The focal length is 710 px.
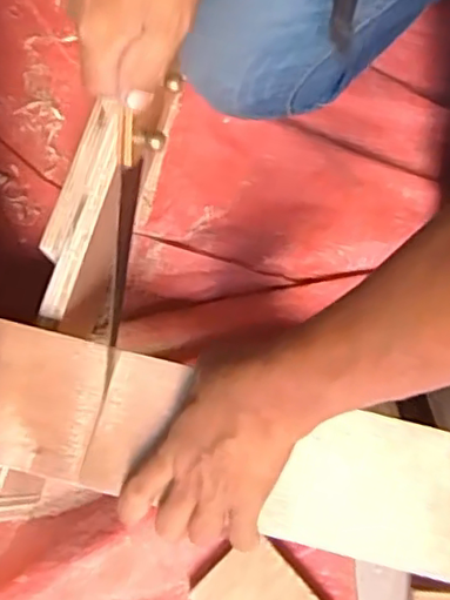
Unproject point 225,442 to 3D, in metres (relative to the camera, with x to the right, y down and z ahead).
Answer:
(0.001, 0.089, 0.465)

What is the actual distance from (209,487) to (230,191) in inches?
12.62

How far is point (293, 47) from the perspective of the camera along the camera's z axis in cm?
57.9

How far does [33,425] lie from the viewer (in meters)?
0.535

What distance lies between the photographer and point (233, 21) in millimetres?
570

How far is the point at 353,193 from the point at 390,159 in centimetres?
6.0

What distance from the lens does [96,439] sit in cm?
53.3

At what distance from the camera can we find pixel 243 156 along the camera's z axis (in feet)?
2.333

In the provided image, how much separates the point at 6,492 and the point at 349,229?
1.198 feet

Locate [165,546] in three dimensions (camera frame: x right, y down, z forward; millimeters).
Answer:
(-47, 200, 606)

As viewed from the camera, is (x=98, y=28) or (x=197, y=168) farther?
(x=197, y=168)

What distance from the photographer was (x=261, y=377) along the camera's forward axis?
422 mm

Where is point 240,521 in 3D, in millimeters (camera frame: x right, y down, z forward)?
(12, 151, 504)

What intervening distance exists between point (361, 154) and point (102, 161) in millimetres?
260

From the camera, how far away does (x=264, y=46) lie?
0.579 metres

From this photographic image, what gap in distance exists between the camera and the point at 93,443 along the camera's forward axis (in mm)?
532

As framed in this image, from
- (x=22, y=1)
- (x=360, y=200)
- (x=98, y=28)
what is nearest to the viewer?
(x=98, y=28)

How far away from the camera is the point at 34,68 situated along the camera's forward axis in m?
0.742

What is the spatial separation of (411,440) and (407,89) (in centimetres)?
38.1

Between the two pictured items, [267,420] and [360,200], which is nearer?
[267,420]

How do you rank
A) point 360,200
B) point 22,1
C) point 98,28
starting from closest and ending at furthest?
point 98,28 → point 360,200 → point 22,1

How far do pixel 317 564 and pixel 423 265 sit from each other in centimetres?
37.3
